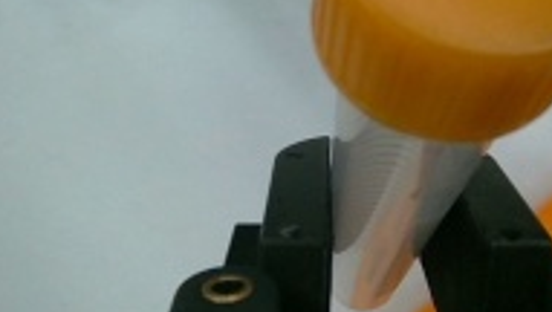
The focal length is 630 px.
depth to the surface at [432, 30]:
4cm.
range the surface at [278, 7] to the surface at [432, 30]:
29cm.
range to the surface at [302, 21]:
32cm.
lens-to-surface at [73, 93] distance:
30cm.
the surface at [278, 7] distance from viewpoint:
32cm.
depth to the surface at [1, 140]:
29cm.
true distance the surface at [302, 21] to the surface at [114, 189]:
12cm.
